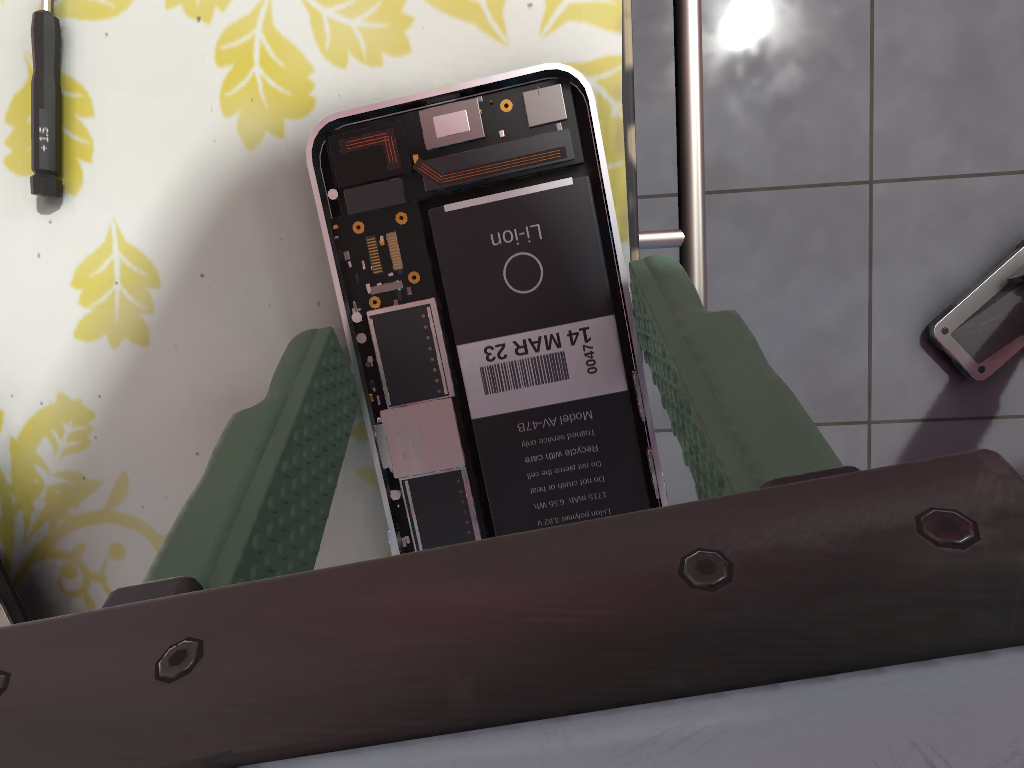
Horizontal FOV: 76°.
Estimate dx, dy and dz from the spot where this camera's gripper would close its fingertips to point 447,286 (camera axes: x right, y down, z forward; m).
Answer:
(-0.009, -0.011, 0.002)

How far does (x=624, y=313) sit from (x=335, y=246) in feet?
0.231

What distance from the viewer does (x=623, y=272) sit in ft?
0.490

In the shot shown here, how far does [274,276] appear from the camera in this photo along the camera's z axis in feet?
0.536

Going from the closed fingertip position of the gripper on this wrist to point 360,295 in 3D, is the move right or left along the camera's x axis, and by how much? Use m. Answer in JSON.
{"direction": "left", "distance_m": 0.030}

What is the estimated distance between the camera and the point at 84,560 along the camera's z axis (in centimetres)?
17.5

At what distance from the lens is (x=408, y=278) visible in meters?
0.155

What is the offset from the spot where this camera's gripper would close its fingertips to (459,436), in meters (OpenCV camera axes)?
(-0.007, 0.025, 0.006)

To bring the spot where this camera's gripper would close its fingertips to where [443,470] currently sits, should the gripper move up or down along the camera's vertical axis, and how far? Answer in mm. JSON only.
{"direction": "down", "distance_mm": 33}

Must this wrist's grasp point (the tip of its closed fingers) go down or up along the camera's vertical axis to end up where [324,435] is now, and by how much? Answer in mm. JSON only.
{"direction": "down", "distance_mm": 23}

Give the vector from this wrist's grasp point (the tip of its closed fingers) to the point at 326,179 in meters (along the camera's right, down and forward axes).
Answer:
(-0.039, -0.036, 0.005)

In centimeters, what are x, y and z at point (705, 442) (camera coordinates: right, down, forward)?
(2.8, 0.8, 9.4)

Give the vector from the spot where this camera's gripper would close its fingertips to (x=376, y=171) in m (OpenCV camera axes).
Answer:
(-0.026, -0.037, 0.000)

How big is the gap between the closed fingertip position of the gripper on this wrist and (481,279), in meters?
0.012

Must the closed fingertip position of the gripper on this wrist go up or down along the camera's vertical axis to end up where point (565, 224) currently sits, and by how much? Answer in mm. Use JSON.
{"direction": "up", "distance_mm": 24}

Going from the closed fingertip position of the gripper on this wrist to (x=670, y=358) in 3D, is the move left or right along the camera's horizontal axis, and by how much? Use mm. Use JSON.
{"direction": "right", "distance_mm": 33}

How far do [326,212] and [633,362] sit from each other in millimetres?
81

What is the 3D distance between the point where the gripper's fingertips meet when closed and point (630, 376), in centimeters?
3.6

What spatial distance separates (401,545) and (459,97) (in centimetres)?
10.8

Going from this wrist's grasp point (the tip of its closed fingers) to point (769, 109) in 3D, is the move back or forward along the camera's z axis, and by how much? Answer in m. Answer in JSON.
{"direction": "forward", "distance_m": 0.656}
